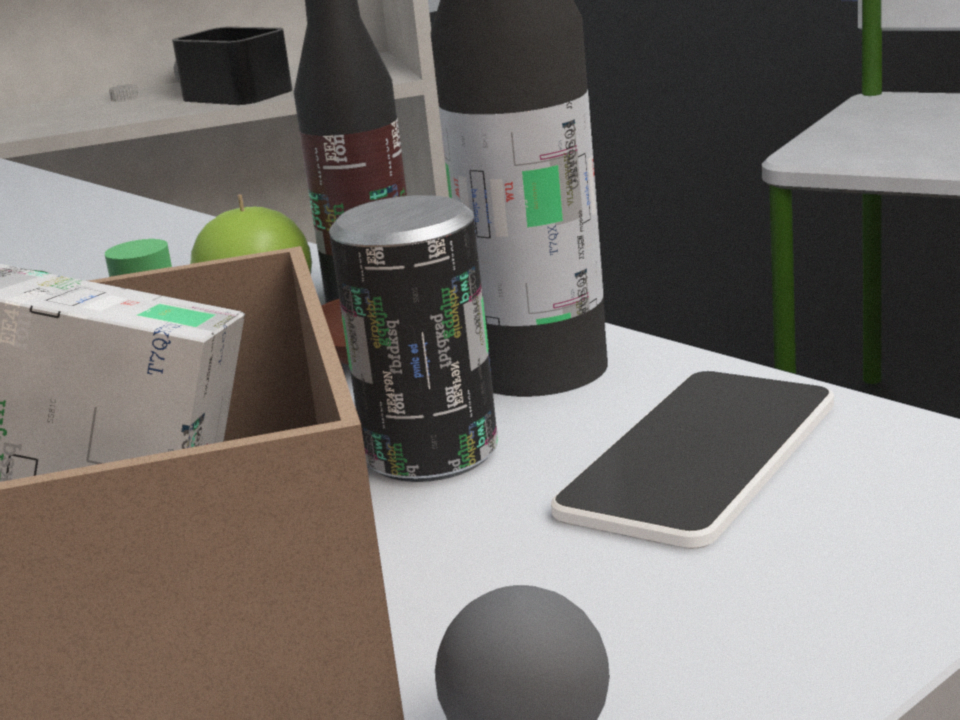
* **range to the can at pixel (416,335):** 64.1 centimeters.
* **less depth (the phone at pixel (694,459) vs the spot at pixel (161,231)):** The phone at pixel (694,459).
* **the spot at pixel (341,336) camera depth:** 84.6 centimeters.
